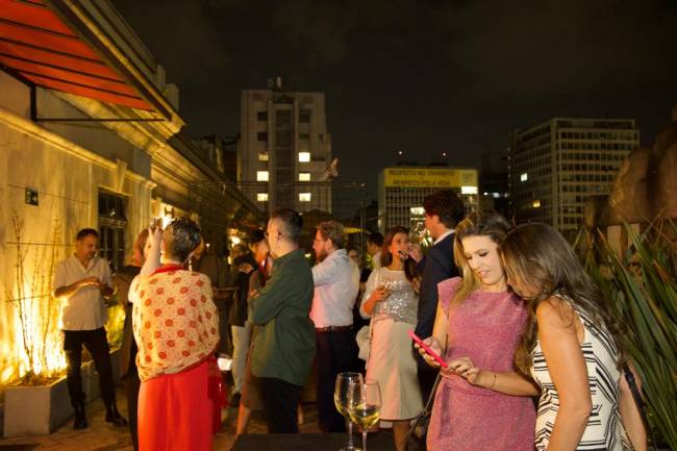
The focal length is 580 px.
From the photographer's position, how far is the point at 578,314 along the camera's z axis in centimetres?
192

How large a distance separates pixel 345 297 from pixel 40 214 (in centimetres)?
387

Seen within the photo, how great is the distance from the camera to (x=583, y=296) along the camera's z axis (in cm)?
197

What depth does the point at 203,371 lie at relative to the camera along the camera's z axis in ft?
11.7

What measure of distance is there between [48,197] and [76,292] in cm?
162

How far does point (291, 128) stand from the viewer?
2697 inches

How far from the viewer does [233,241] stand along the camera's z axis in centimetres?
1477

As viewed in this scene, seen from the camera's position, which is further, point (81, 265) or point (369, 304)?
point (81, 265)

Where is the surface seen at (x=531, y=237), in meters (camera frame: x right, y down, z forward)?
(0.68, 0.04, 2.02)

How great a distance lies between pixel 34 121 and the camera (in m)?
6.36

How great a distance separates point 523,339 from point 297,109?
67.8 meters

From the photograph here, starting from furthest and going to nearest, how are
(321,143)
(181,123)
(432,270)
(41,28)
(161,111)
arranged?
(321,143)
(181,123)
(161,111)
(41,28)
(432,270)

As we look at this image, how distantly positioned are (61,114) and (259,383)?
4.86 m

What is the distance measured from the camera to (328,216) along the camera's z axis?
13.0 metres

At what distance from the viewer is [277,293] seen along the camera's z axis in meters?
4.06

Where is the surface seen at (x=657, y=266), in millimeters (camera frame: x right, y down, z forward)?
(1661, 211, 3000)

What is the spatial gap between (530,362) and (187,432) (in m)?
2.22

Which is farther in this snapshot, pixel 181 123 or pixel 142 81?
pixel 181 123

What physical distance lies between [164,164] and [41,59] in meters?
7.30

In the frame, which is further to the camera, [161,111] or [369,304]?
[161,111]

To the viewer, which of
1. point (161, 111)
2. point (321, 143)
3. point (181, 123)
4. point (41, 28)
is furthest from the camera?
point (321, 143)

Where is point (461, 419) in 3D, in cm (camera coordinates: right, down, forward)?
(52, 82, 245)

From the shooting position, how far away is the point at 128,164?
32.2ft
